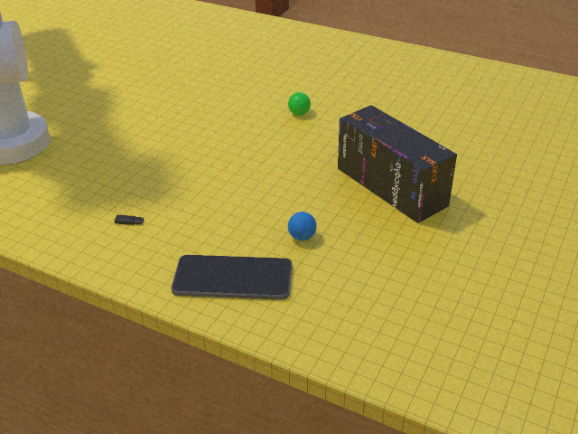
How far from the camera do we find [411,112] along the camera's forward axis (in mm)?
1271

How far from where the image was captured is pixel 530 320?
880 mm

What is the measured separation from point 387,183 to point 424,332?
0.259 m

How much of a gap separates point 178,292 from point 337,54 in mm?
721

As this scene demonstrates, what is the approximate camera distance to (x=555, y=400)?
78.7 centimetres

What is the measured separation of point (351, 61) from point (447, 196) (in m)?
0.484

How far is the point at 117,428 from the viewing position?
5.362 ft

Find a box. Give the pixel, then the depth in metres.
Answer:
(396, 163), 1.014 metres

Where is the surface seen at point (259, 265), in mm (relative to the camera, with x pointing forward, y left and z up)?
(952, 38, -63)

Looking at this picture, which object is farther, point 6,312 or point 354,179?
point 6,312

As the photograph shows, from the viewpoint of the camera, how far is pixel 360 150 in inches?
42.10

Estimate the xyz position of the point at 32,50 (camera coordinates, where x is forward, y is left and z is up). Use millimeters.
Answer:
(1485, 523, 340)

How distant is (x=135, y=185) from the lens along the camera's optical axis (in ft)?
3.638

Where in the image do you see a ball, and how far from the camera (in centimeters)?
(302, 226), 97.6 centimeters

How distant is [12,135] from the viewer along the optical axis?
1.153 m

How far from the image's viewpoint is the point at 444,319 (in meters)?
0.883

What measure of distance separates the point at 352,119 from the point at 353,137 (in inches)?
1.08

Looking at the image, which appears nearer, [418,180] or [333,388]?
[333,388]

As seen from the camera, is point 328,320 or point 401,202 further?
point 401,202
